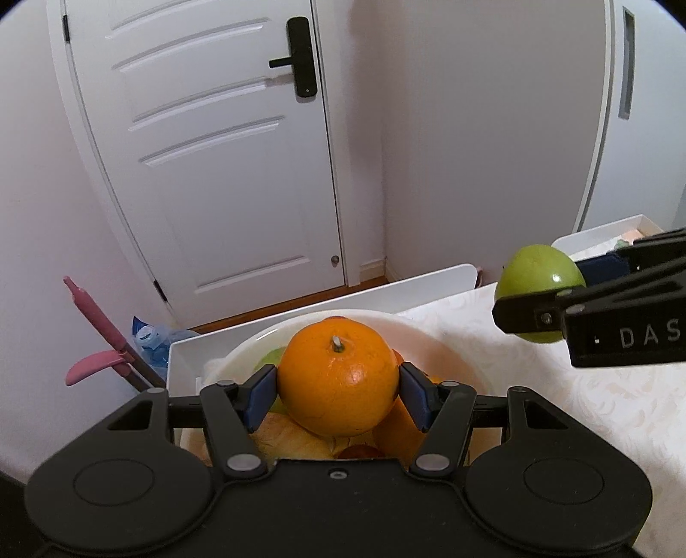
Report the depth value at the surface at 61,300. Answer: Measured from the camera, the surface at 61,300 is 0.583 metres away.
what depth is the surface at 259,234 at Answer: From the lens, the surface at 259,234 is about 1.140 metres away.
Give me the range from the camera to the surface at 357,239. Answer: The z-distance from the camera to the surface at 357,239 is 1.282 metres.
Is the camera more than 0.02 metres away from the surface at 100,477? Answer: yes
